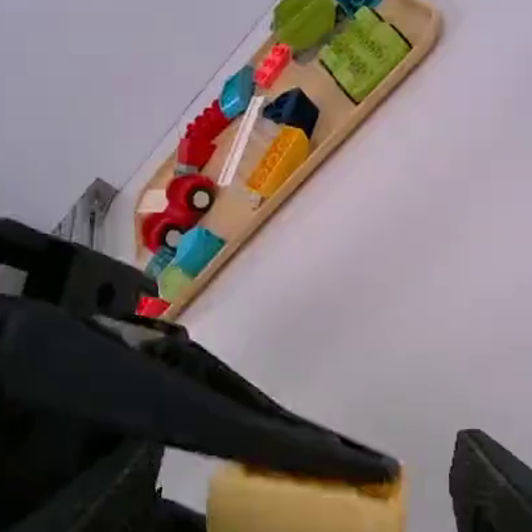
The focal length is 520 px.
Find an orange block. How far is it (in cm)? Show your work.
Position in the image: (277, 160)
Edge pixels: (257, 194), (301, 132)
Apparent size = sqrt((301 - 257)^2 + (194 - 132)^2) = 76 px
Actual size ≈ 6.2 cm
Depth = focal length * actual size / apparent size = 520 * 6.2 / 76 = 42.4 cm
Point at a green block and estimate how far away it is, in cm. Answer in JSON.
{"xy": [363, 54], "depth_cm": 41.6}
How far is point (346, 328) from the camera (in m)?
0.323
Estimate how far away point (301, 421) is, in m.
0.120
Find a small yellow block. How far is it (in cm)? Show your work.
Position in the image: (308, 530)
Edge pixels: (207, 521), (402, 527)
Apparent size = sqrt((402 - 207)^2 + (527 - 521)^2) = 195 px
Actual size ≈ 3.2 cm
Depth = focal length * actual size / apparent size = 520 * 3.2 / 195 = 8.5 cm
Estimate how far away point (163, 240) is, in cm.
52.0
